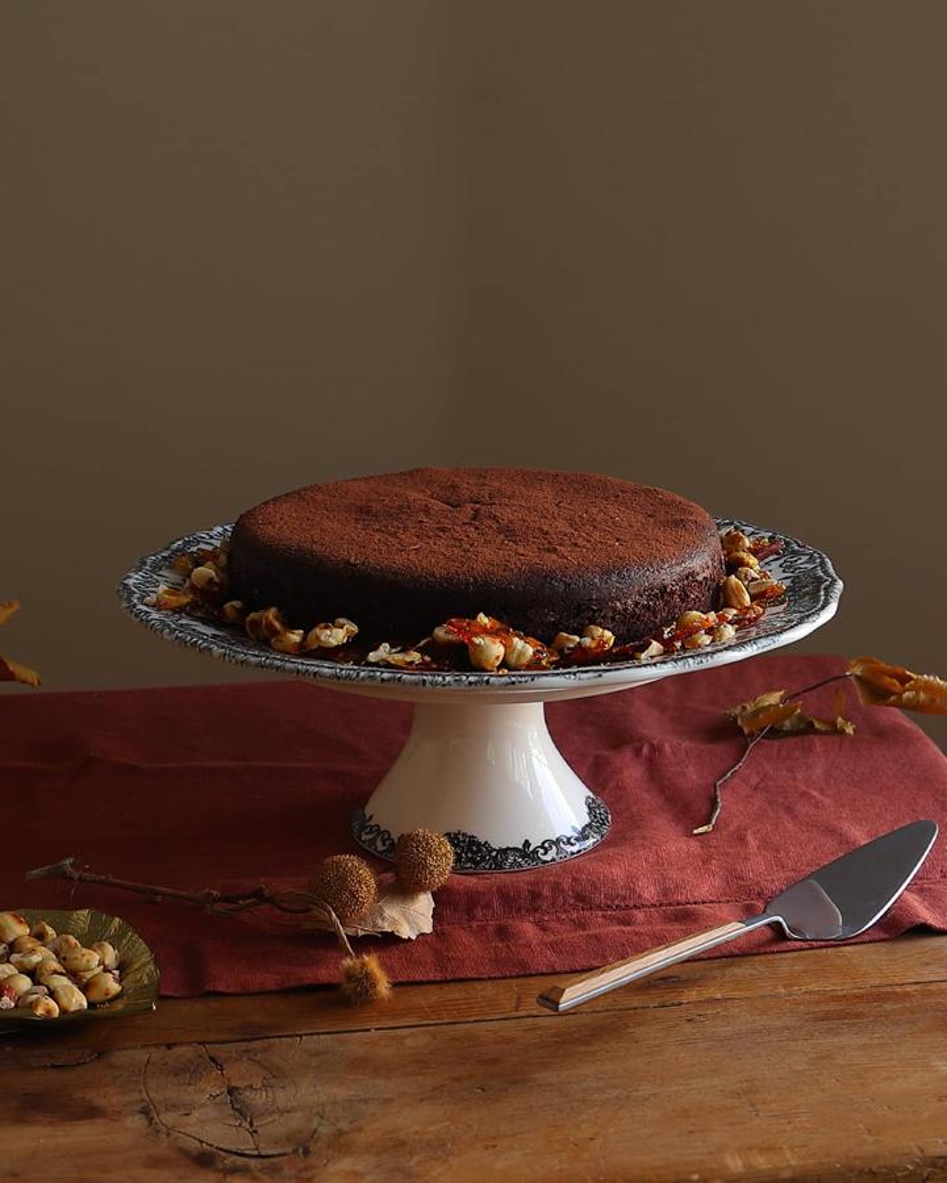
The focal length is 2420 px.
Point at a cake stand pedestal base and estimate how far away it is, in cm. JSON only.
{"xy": [484, 790], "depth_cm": 107.9}
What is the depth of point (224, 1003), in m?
0.945
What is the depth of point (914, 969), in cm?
96.5
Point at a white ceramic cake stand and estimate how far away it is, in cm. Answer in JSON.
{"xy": [492, 720], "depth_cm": 108.8}
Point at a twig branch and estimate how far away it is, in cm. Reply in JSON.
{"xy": [159, 894], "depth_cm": 98.5}
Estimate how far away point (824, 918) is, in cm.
99.6
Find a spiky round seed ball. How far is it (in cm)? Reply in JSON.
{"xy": [346, 886], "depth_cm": 96.6}
